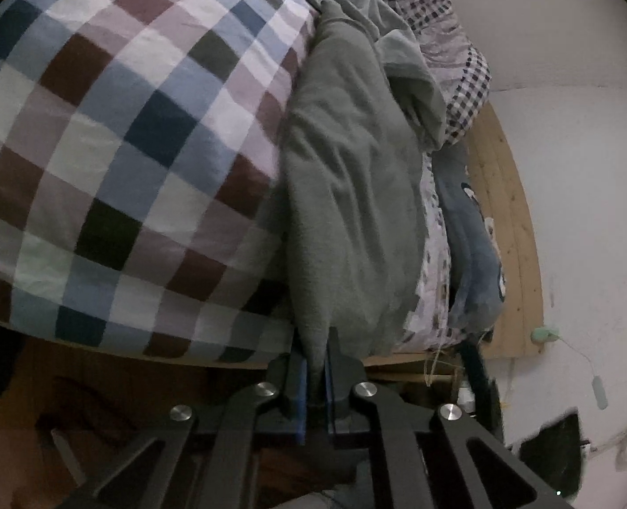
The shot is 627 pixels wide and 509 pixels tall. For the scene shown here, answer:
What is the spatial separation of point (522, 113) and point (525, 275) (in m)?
0.983

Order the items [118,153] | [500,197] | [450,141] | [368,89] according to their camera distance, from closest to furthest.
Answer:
[118,153]
[368,89]
[450,141]
[500,197]

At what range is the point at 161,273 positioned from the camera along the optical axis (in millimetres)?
120

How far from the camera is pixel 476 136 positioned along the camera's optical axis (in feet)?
3.854

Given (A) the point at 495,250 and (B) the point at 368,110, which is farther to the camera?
(A) the point at 495,250

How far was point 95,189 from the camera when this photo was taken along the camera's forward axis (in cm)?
8.1

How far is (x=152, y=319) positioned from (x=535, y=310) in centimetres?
124.7

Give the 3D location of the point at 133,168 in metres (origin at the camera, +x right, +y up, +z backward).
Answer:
(-0.074, 0.036, -0.091)

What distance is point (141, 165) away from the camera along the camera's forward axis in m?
0.093

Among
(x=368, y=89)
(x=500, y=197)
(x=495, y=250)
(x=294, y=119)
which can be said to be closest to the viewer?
(x=294, y=119)

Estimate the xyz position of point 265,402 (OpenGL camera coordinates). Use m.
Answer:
(-0.015, -0.046, -0.075)

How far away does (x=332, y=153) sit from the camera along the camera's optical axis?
15.5 centimetres

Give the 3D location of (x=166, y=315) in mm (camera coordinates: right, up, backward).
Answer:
(-78, -32, -128)

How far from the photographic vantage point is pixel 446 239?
31.10 inches

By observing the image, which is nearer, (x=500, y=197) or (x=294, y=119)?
(x=294, y=119)

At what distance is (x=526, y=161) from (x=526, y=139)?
158 millimetres

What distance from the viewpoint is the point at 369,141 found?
0.189 m

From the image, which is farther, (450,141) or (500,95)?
(500,95)

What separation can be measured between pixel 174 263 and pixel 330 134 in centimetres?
11.5

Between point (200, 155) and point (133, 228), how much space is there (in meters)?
0.044

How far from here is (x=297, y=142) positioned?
0.149m

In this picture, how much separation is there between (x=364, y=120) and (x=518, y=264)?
1.116 meters

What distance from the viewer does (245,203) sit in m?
0.139
